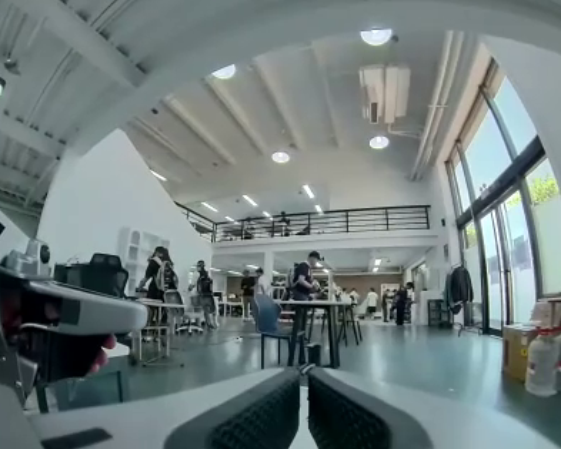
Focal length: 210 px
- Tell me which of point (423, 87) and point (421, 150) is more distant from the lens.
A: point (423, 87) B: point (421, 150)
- B: point (421, 150)
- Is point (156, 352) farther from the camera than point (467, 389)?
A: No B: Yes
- B: Yes
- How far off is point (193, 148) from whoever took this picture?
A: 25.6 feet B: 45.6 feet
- A: 25.6 feet
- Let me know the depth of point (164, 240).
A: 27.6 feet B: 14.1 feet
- B: 14.1 feet
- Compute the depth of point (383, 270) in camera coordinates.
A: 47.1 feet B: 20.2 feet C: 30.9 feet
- B: 20.2 feet
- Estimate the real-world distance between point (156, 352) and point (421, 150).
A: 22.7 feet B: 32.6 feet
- A: 22.7 feet
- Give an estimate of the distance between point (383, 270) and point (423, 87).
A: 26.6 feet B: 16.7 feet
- B: 16.7 feet
